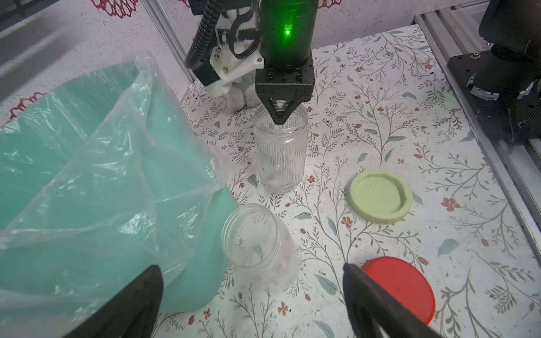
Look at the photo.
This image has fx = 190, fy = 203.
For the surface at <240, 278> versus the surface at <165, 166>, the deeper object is the surface at <240, 278>.
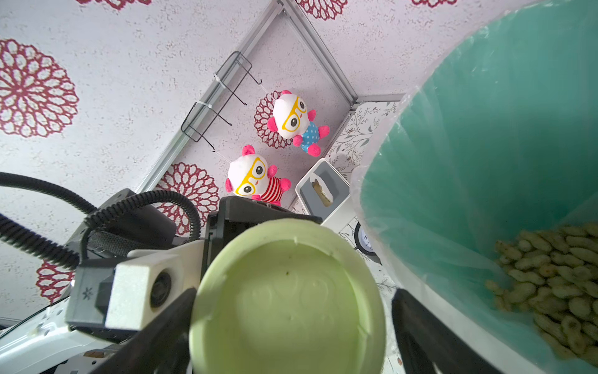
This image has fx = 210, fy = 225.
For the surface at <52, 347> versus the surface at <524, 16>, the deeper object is the surface at <52, 347>.
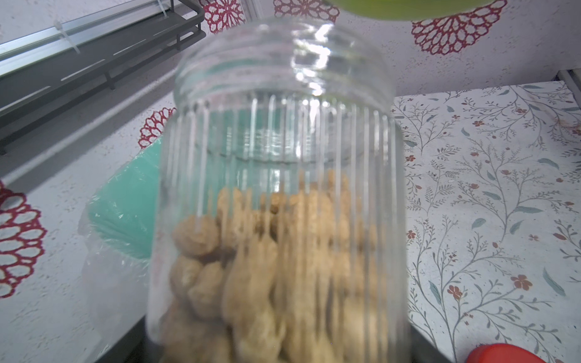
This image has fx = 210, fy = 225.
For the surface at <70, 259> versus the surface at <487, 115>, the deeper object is the surface at <487, 115>.
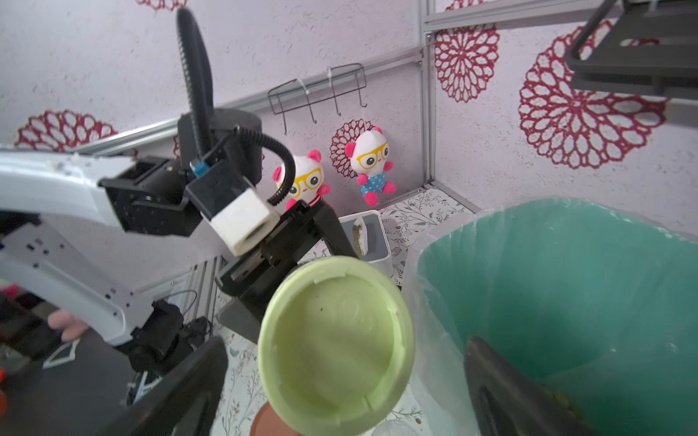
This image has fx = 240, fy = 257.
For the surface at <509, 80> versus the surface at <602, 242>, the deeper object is the surface at <509, 80>.
